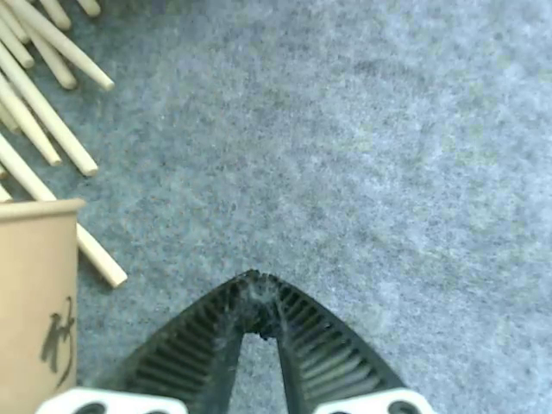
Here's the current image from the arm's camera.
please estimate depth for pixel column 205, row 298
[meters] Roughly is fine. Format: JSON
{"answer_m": 0.10}
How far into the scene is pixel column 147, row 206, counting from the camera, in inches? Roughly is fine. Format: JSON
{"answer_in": 6}
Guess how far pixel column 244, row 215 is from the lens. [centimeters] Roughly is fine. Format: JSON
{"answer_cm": 14}
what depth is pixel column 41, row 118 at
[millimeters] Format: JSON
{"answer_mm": 140}
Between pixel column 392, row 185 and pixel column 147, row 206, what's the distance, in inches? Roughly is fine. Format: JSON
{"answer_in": 4}
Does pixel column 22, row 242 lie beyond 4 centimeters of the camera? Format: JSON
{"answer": true}
